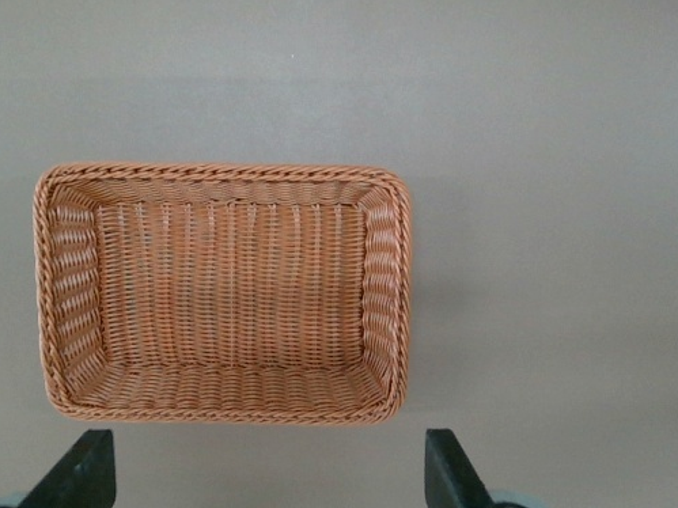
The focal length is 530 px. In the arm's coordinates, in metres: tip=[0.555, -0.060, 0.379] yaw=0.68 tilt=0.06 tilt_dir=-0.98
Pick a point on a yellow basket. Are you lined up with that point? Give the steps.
Yellow basket: at (211, 291)
Where the gripper would land: (296, 250)
Offset right in the image ≈ -0.087 m
Offset up in the image ≈ -0.040 m
Image right, in the arm's axes = (cos(yaw), sin(yaw)) = (cos(0.68), sin(0.68)) = (0.778, 0.629)
Image up, in the arm's axes = (-sin(yaw), cos(yaw)) = (-0.629, 0.778)
Move = offset right × image right + offset up × image up = -0.087 × (0.778, 0.629) + (-0.040) × (-0.629, 0.778) = (-0.043, -0.086) m
New position = tip + move = (0.555, -0.060) + (-0.043, -0.086) = (0.512, -0.146) m
Length of the move = √((-0.043)² + (-0.086)²) = 0.096 m
Lined up (within 0.02 m)? 0.096 ≥ 0.02, so no
